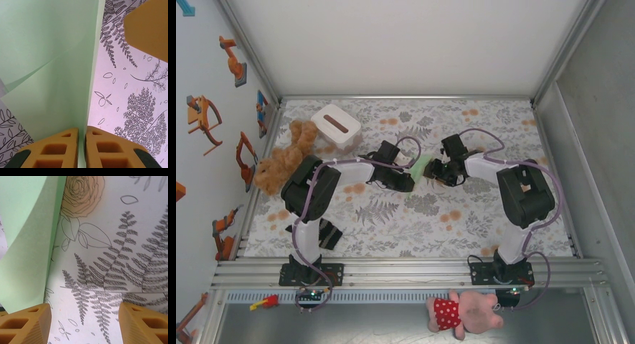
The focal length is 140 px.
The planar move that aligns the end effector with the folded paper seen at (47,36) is 2.0 centimetres to the left and 5.9 centimetres up.
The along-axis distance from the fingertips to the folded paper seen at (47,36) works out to 1.6 centimetres.
